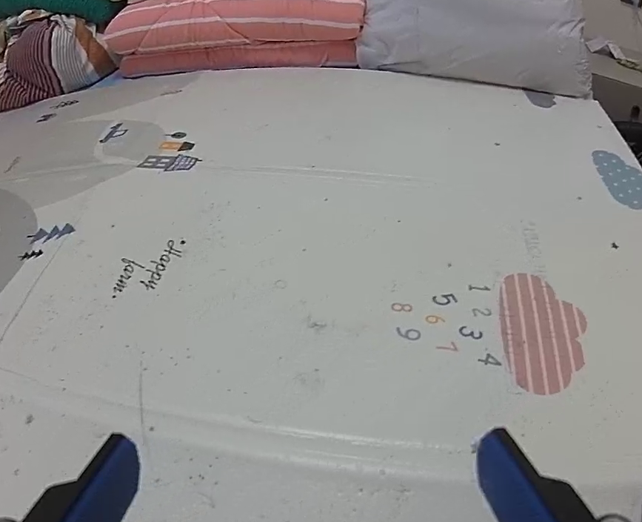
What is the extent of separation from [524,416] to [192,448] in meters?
0.312

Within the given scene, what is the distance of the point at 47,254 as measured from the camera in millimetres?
564

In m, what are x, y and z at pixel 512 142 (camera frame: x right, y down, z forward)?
(0.324, -0.207, 0.707)

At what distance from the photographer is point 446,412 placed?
0.391 m

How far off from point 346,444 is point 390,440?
39 millimetres

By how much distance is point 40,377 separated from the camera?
422 millimetres

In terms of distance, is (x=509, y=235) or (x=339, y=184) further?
(x=339, y=184)

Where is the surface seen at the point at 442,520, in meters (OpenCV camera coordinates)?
(0.103, 0.211, 0.321)

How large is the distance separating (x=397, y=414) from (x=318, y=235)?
9.81 inches

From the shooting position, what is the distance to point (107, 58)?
1036 millimetres

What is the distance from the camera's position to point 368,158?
67.4 centimetres

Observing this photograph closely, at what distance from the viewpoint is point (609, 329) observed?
0.445 meters

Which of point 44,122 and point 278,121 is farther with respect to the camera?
point 44,122

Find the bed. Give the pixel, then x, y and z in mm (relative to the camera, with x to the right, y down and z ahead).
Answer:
(305, 248), at (-19, -16, 545)

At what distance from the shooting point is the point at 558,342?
17.24 inches

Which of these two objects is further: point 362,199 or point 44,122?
point 44,122

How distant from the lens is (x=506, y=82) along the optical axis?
0.850 meters

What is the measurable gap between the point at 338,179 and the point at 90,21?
0.891 meters
